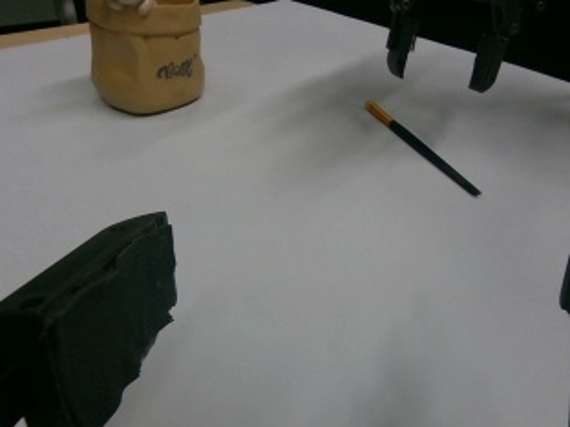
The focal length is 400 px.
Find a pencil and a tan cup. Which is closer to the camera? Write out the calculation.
Pencil: pixel (371, 106), depth ≈ 37.1 cm
Tan cup: pixel (147, 59), depth ≈ 28.2 cm
Depths: 28.2 < 37.1
Answer: tan cup
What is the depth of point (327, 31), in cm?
57.0
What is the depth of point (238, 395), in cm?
15.2
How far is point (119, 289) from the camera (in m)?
0.07
